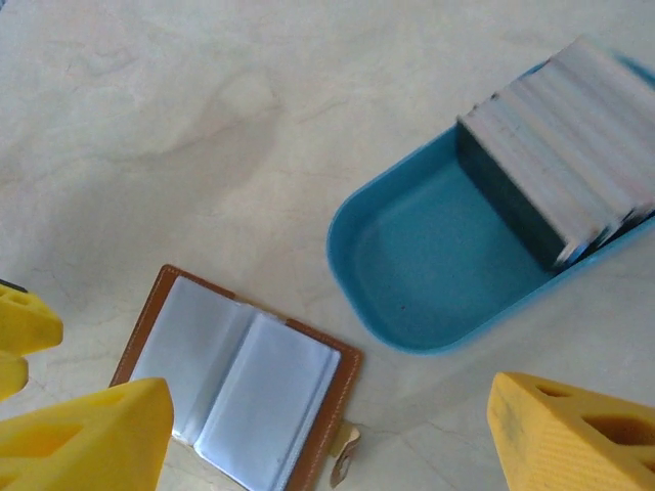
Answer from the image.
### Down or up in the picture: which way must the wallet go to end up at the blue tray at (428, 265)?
Up

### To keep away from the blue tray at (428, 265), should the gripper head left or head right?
Left

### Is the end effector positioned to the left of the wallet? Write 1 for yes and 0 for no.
0

